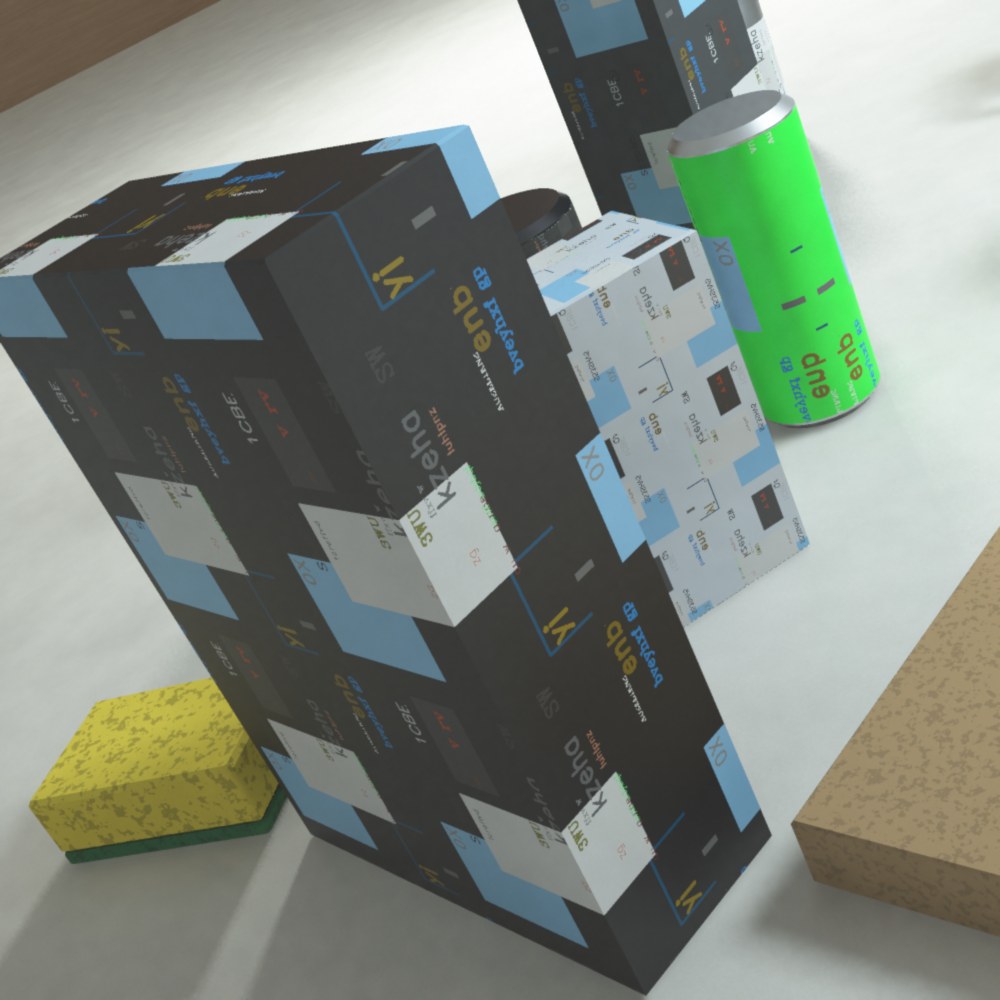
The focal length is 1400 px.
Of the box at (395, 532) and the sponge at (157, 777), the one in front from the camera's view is the box.
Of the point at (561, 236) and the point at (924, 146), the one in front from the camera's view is the point at (561, 236).
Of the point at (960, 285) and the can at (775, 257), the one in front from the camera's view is the can at (775, 257).
